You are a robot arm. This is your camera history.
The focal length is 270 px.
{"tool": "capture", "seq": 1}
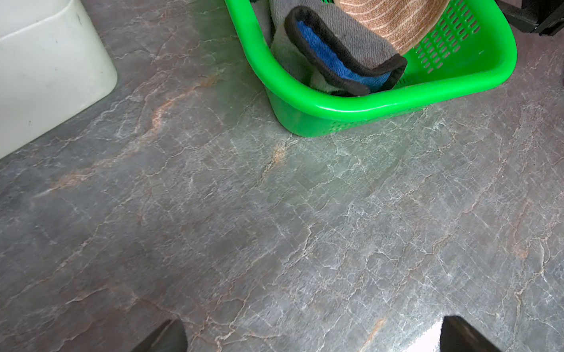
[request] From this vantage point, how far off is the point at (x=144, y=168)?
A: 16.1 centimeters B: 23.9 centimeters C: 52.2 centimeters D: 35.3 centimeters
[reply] B
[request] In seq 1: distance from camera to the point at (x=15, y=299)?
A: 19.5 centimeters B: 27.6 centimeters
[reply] A
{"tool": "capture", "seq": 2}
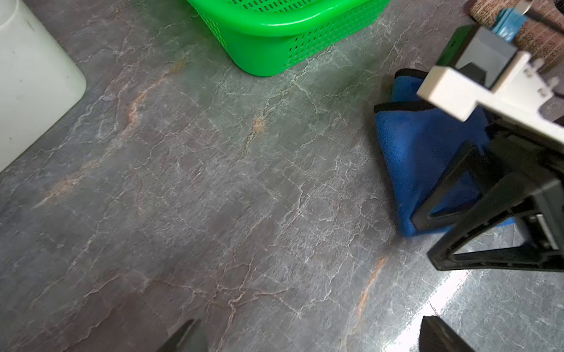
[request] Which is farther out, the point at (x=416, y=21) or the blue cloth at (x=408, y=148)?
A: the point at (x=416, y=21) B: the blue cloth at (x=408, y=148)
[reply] A
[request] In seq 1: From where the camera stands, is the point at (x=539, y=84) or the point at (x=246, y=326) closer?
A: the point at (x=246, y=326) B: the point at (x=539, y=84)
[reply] A
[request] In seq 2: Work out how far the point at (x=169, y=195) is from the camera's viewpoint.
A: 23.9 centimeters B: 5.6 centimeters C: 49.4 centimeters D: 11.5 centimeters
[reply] A
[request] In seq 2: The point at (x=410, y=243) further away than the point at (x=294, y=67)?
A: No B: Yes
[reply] A
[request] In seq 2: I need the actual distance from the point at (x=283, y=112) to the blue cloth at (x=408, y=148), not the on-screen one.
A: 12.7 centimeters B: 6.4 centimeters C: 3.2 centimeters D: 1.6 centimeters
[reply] A
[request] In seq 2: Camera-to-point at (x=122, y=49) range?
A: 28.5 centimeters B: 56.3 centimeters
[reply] A
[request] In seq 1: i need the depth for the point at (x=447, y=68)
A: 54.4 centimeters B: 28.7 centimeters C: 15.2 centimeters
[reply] B
